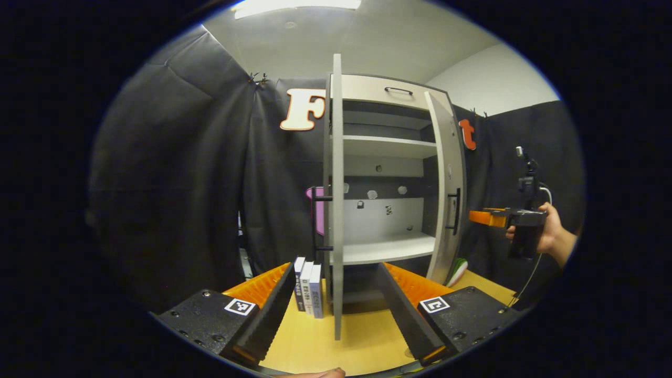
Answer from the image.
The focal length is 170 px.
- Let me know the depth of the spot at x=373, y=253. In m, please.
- around 0.56 meters
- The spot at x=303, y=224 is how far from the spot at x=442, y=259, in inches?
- around 26 inches
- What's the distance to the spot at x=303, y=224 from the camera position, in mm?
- around 822 millimeters
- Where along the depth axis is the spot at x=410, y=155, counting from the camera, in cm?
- around 71 centimeters
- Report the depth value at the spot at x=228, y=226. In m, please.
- around 0.57 meters
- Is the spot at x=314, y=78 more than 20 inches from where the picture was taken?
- yes
